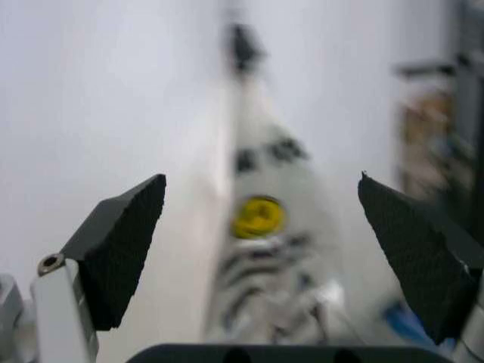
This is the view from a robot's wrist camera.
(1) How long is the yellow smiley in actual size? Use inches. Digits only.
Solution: 3.9
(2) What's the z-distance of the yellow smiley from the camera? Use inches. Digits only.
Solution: 18.6
